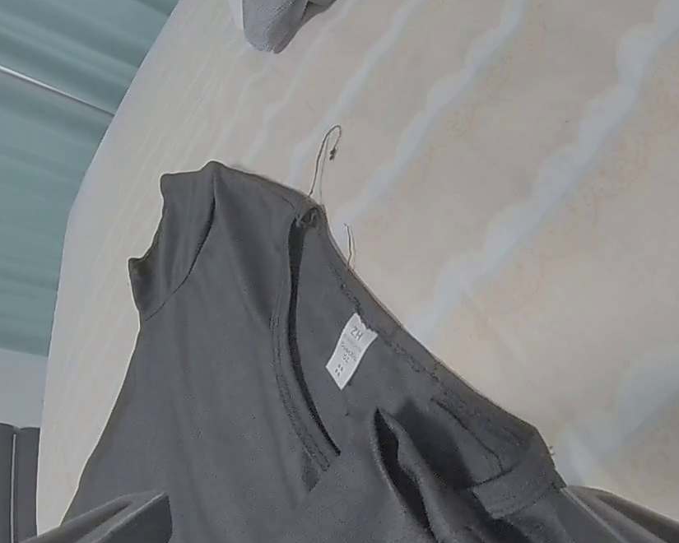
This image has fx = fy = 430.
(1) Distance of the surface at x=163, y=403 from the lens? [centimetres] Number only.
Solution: 33.1
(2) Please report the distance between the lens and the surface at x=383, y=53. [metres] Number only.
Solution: 0.243
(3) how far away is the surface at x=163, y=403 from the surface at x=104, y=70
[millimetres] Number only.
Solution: 1505
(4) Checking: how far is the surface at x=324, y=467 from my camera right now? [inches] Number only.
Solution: 7.2
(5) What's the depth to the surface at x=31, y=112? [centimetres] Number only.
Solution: 136.7
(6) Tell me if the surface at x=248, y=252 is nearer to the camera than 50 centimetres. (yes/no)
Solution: yes
